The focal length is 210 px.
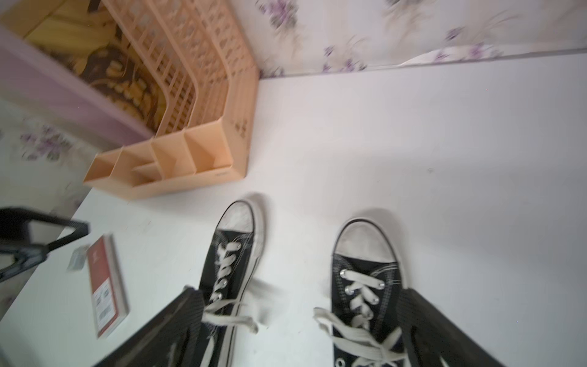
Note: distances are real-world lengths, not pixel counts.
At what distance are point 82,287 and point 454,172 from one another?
2.304 ft

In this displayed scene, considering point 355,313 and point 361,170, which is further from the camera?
point 361,170

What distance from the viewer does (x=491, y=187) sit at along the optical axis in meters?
0.266

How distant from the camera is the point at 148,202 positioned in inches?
18.32

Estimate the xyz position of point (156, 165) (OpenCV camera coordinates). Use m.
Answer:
(-0.290, -0.033, 0.432)

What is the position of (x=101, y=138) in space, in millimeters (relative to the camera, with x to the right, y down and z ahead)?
(-399, -86, 424)

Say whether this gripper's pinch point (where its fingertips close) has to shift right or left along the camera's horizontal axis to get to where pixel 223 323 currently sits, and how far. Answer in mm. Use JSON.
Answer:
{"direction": "left", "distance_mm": 89}

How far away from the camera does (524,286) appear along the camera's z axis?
8.58 inches

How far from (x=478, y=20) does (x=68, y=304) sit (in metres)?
0.911

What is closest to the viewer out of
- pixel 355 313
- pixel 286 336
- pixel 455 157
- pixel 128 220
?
pixel 355 313

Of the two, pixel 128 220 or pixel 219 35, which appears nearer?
pixel 219 35

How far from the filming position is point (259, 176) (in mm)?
392

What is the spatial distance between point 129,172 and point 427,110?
0.574m

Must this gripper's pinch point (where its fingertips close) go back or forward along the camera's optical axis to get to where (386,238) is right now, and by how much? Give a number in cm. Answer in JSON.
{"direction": "forward", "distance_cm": 15.2}

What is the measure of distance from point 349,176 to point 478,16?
34.0 centimetres

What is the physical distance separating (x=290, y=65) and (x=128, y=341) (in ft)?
1.817

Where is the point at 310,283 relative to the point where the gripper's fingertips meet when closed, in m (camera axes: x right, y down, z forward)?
(0.022, 0.079, 0.189)

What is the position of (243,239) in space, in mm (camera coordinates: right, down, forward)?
(-74, 78, 302)

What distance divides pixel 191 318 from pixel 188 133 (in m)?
0.350

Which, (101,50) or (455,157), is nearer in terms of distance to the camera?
(455,157)

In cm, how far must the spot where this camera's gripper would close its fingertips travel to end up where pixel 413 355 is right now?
4.9

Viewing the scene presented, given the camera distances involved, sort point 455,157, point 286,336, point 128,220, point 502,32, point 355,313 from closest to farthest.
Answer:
1. point 355,313
2. point 286,336
3. point 455,157
4. point 502,32
5. point 128,220

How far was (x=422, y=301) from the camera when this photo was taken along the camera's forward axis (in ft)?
0.262

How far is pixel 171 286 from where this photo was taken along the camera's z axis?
13.84 inches

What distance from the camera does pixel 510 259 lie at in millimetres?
230

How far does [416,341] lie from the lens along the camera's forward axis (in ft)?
0.251

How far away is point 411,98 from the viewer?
363 mm
